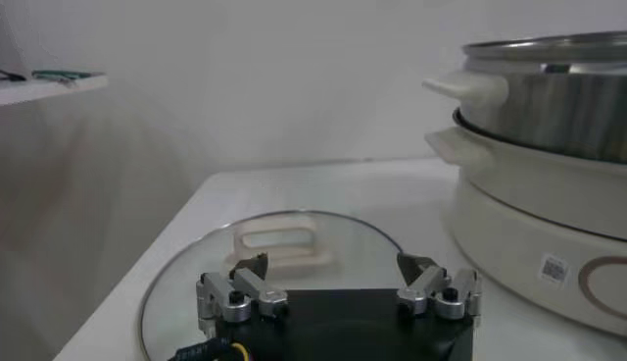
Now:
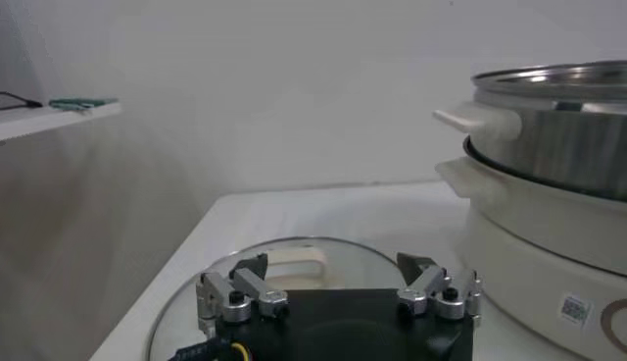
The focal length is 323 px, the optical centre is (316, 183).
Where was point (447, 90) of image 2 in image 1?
[439, 66]
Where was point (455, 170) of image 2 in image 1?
[444, 139]
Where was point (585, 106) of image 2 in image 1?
[573, 67]
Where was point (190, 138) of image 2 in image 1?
[180, 114]
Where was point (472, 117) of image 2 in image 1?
[460, 83]
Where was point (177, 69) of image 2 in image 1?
[165, 42]
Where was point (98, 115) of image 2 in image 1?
[84, 88]
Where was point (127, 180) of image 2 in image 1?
[117, 157]
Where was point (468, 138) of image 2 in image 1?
[458, 110]
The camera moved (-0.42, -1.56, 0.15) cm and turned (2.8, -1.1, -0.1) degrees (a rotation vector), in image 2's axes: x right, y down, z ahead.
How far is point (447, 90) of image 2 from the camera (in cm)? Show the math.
In image 1: (439, 66)
Lens distortion: small
With the camera's turn undone = (439, 66) rotated by (-2.8, 1.1, 0.1) degrees = (444, 83)
Disparity in y = 83 - 90 = -7 px, too small to triangulate
Depth ≈ 59.4 cm
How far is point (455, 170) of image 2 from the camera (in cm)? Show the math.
In image 1: (444, 139)
Lens distortion: small
With the camera's turn undone = (444, 139) rotated by (-2.8, 1.1, 0.1) degrees = (451, 155)
Disparity in y = 155 - 170 = -15 px
Pixels from centre = 155 - 183 = -28 px
Depth = (focal length * move down - pixels from centre * move ahead) / disparity = (323 * (-1.56) - (-28) * 0.15) / (-15) = (-503.88 - (-4.2)) / (-15) = -499.68 / (-15) = 33.3 cm
